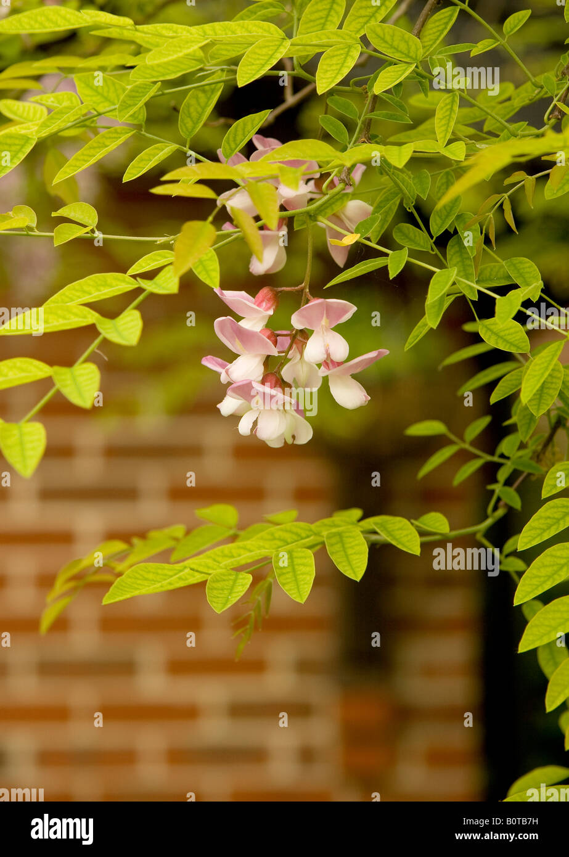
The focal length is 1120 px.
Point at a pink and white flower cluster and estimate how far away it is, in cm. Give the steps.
Location: (290, 368)
Opposite edges: (220, 376), (388, 352)
Apparent size = √((388 − 220)² + (376 − 352)²) = 170 px
Physical size ≈ 5.4 cm
Depth = focal length × physical size / apparent size = 1120 × 5.4 / 170 = 35.6 cm
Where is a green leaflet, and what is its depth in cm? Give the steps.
Location: (151, 580)
Opposite edges: (103, 598), (206, 574)
Apparent size = √((206 − 103)² + (598 − 574)²) = 106 px
Physical size ≈ 3.3 cm
Depth = focal length × physical size / apparent size = 1120 × 3.3 / 106 = 34.9 cm
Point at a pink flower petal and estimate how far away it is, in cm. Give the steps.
Location: (356, 364)
Opposite edges: (320, 373), (388, 351)
Apparent size = √((388 − 320)² + (373 − 351)²) = 71 px
Physical size ≈ 2.3 cm
Depth = focal length × physical size / apparent size = 1120 × 2.3 / 71 = 36.3 cm
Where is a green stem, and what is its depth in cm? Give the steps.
Location: (78, 364)
Opposite edges: (21, 423), (147, 291)
Apparent size = √((147 − 21)² + (423 − 291)²) = 182 px
Physical size ≈ 5.1 cm
Depth = focal length × physical size / apparent size = 1120 × 5.1 / 182 = 31.4 cm
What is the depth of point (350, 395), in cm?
36.5
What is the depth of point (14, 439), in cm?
30.0
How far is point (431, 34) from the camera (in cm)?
36.8
